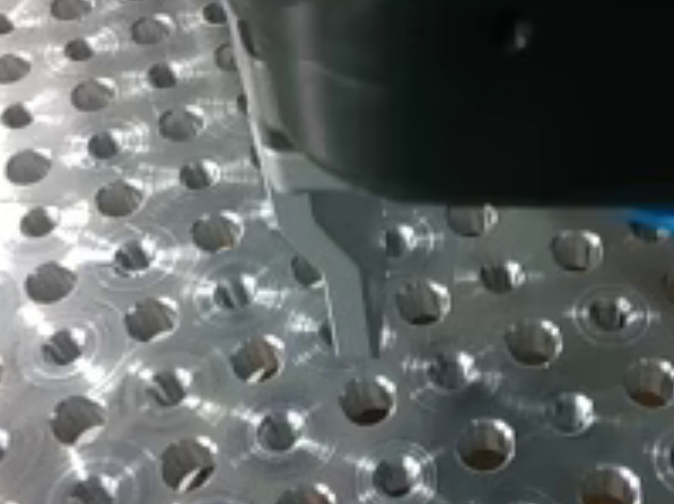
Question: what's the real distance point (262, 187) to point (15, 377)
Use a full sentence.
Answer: The direct distance between point (262, 187) and point (15, 377) works out to 53 millimeters.

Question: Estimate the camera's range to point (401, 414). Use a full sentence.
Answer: Point (401, 414) has a depth from the camera of 161 millimeters.

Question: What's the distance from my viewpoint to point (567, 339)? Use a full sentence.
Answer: The image puts point (567, 339) at a depth of 164 millimeters.

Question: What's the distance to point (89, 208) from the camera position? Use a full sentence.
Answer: Along the camera's viewing axis, point (89, 208) is 196 millimeters out.

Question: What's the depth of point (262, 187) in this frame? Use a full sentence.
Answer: Point (262, 187) has a depth from the camera of 193 millimeters.

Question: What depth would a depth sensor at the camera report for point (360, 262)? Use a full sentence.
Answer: From the lens, point (360, 262) is about 154 millimeters away.

